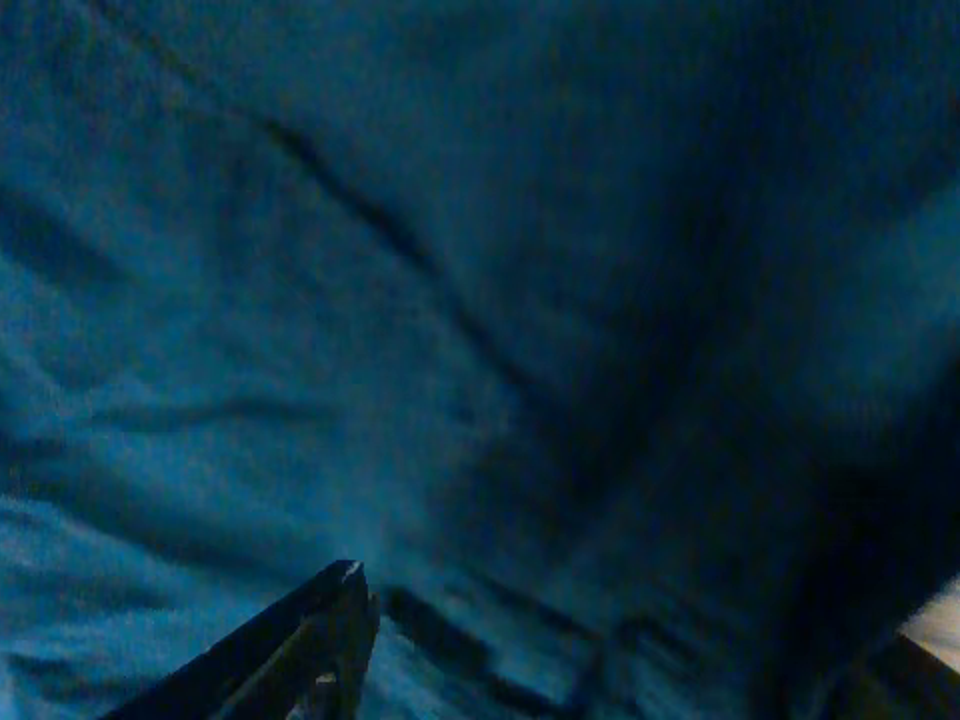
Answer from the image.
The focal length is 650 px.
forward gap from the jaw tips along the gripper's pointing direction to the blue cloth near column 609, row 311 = 17 mm
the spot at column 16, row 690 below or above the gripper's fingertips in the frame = Below
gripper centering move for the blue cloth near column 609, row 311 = Right 6 mm and up 38 mm
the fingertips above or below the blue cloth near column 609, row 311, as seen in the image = Below
